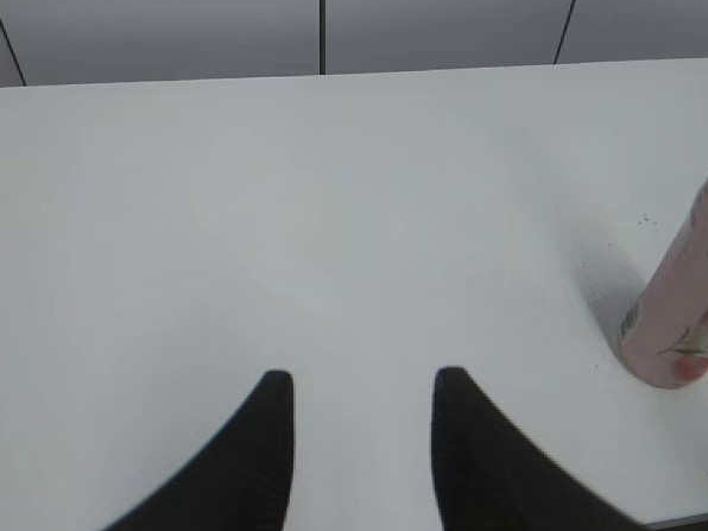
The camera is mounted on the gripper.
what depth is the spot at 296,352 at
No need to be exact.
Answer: ~39 centimeters
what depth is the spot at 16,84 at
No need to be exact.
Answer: ~67 centimeters
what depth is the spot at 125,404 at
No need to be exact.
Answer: ~36 centimeters
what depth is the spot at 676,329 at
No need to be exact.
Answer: ~34 centimeters
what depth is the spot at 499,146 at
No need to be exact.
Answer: ~56 centimeters
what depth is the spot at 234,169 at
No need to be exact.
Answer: ~52 centimeters
